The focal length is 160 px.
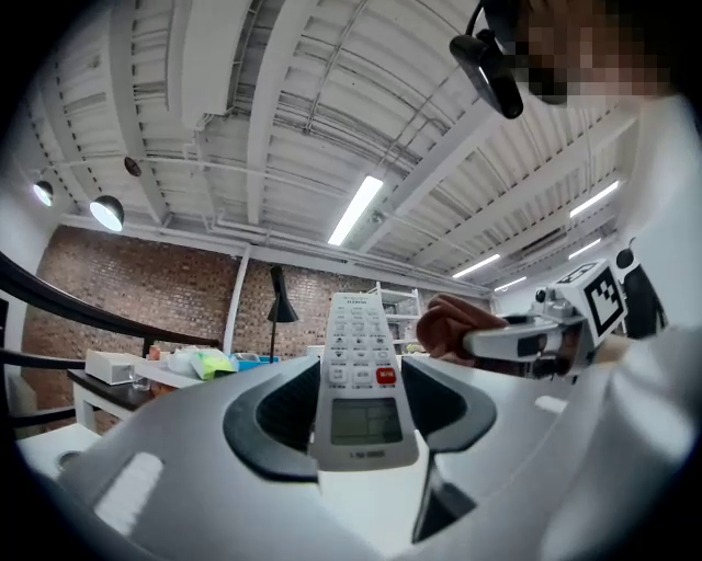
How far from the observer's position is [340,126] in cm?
137.7

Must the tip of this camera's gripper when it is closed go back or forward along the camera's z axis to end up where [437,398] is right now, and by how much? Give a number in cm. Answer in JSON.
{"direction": "back", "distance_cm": 3.7}

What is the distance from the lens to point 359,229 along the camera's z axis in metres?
2.905

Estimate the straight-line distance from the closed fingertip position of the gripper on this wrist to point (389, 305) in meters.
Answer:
3.491

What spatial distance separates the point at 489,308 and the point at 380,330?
285.52 inches

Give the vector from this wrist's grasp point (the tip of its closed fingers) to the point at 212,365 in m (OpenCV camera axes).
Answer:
(-0.432, 0.212, 0.259)

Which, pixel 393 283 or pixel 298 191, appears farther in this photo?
pixel 393 283

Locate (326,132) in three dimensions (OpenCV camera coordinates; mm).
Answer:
(-304, -1549, 1429)

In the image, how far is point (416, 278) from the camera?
4.153 m

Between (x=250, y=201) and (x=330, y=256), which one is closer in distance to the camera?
(x=250, y=201)

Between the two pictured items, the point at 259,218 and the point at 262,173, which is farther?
the point at 259,218

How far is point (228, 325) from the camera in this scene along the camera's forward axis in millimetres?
1887

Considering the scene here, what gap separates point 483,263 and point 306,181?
376.0 centimetres

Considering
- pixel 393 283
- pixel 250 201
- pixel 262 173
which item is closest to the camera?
pixel 262 173

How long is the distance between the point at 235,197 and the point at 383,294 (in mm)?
2815

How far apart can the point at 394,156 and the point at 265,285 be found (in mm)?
2588

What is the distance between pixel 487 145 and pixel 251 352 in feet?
13.585

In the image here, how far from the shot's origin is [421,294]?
13.476ft

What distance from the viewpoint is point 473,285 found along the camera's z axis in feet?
15.436

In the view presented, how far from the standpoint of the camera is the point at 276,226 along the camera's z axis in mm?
2698

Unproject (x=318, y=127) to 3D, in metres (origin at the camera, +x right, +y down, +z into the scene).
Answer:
(-0.380, -1.572, 1.378)

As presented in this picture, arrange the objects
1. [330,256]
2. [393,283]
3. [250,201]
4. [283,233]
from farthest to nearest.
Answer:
[393,283]
[330,256]
[283,233]
[250,201]

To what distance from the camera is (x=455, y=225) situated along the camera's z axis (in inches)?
110.58

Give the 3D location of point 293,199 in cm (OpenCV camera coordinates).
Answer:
(-90.4, -113.4, 224.0)

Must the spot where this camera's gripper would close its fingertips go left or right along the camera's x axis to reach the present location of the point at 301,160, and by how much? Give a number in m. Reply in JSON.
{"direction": "left", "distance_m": 0.654}

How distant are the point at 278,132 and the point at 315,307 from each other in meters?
2.487

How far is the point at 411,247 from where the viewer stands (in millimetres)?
3482
